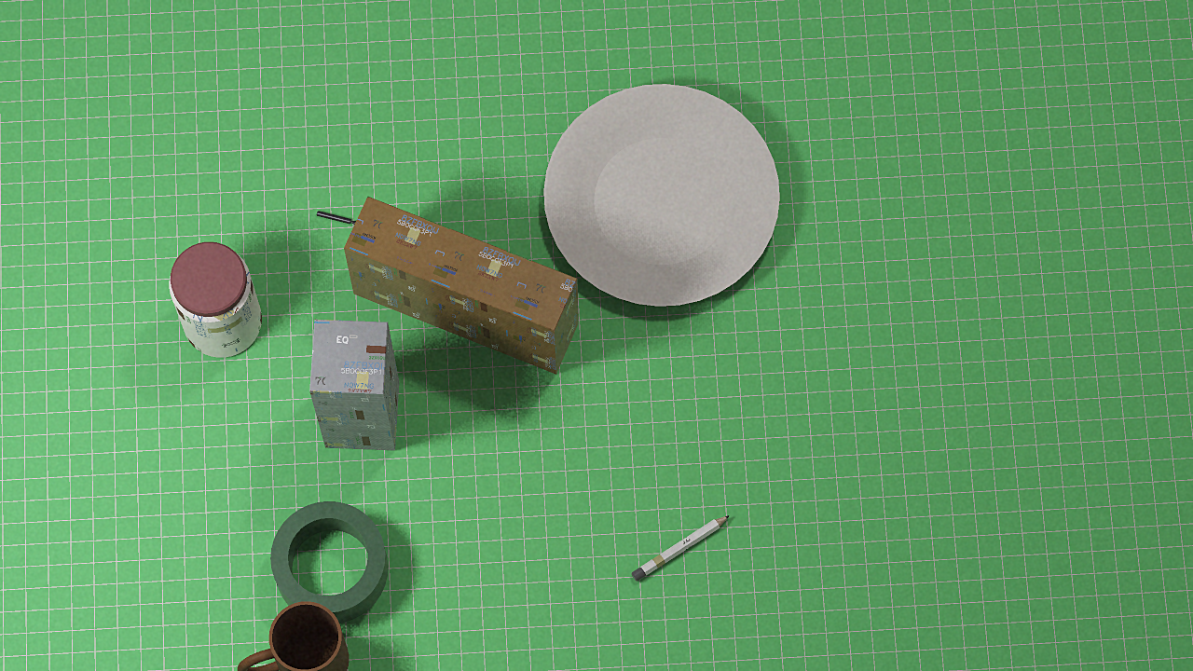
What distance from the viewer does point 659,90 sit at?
3.53 meters

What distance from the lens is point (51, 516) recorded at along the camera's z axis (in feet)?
11.24

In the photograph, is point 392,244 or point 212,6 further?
point 212,6

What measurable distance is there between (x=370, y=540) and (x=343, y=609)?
0.235 ft

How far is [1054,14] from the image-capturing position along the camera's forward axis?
3581 millimetres

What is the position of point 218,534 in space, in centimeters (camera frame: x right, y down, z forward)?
(-36.6, 19.3, 342.0)

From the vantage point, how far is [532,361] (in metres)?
3.46

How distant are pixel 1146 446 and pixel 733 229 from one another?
458mm

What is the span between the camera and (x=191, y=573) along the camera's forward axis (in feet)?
11.18

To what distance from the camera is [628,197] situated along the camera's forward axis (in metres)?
3.52

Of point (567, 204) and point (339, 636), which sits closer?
point (339, 636)

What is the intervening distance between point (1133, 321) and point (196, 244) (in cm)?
92.1

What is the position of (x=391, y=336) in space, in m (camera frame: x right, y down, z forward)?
(-0.201, 0.001, 3.480)

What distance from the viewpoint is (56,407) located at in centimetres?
345.9

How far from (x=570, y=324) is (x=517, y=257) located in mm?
111

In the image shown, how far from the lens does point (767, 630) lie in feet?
11.13
